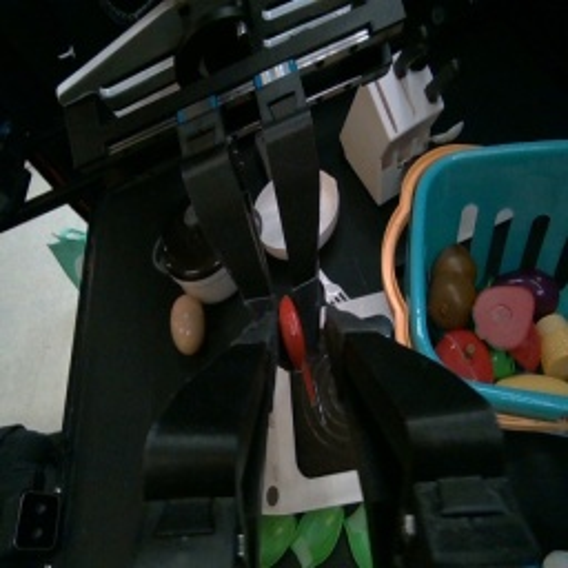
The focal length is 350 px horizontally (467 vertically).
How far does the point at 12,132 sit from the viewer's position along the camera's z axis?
2.098 feet

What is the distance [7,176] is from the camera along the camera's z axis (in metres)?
0.589

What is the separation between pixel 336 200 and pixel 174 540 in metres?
0.390

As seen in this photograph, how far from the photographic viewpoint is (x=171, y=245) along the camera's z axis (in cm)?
41.7

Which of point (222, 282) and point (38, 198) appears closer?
point (222, 282)

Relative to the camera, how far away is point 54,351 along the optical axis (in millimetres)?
1391

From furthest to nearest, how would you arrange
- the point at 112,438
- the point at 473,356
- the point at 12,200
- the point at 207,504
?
1. the point at 12,200
2. the point at 112,438
3. the point at 473,356
4. the point at 207,504

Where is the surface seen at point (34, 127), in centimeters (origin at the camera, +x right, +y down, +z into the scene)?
(-49.5, -22.8, 67.8)

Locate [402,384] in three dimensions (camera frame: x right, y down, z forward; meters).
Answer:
(0.028, 0.019, 0.084)

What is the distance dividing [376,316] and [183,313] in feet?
0.717

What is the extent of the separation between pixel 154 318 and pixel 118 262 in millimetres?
115

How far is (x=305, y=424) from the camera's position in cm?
33.4

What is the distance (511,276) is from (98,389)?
47.4 centimetres

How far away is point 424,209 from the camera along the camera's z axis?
29.2 cm

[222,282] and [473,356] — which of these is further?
[222,282]

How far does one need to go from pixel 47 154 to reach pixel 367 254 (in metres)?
0.680

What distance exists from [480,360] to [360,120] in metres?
0.237

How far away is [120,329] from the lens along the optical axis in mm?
461

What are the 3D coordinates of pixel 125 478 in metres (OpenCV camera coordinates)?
(-0.172, 0.157, 0.370)

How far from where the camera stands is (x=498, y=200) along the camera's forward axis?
31.8 centimetres

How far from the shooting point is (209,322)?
0.432 meters

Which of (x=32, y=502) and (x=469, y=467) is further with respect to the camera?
(x=32, y=502)

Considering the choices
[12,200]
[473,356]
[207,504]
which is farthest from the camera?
[12,200]
